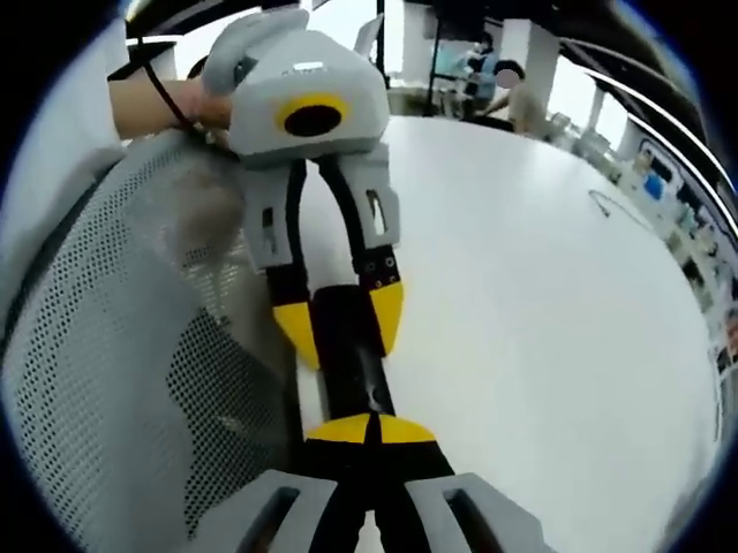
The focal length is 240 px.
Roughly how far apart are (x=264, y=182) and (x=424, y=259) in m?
0.15

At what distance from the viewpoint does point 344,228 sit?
23.9cm

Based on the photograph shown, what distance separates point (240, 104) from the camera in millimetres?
63

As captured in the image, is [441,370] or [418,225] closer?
[441,370]

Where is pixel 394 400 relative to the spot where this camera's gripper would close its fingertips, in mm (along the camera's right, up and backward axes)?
(5, -13, -19)

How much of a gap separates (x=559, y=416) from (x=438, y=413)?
10.6 cm

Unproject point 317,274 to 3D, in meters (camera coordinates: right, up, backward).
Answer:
(-0.044, 0.017, -0.204)

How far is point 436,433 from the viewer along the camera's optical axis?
0.437 feet

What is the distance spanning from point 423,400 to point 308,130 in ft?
0.54

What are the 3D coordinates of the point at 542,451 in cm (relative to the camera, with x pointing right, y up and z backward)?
(12.6, -11.4, -11.7)

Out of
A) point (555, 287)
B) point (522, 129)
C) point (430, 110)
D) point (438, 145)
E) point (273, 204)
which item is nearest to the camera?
point (273, 204)

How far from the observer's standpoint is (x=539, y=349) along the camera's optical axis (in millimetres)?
165

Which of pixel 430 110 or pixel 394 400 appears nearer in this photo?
pixel 394 400

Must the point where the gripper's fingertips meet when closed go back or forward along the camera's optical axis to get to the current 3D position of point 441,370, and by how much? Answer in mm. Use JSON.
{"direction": "forward", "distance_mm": 31}

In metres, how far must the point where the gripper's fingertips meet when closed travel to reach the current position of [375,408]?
0.01

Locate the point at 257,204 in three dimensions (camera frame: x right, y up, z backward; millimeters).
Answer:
(-63, 51, -120)

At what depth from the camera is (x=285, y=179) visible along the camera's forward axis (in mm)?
118

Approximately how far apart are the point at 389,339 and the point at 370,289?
37 millimetres

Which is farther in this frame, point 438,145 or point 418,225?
point 438,145

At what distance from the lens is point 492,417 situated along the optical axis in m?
0.14

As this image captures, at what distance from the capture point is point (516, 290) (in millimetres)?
199

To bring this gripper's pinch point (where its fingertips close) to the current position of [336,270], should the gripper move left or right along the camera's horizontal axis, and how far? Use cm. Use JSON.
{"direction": "left", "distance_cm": 4.0}

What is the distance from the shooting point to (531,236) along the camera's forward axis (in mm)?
249

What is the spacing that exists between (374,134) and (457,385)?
15.8 centimetres

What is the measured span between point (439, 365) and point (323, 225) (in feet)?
0.58

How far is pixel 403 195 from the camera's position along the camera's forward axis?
0.926 ft

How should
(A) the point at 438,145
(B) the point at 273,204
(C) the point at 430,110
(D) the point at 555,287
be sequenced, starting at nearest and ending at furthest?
1. (B) the point at 273,204
2. (D) the point at 555,287
3. (A) the point at 438,145
4. (C) the point at 430,110
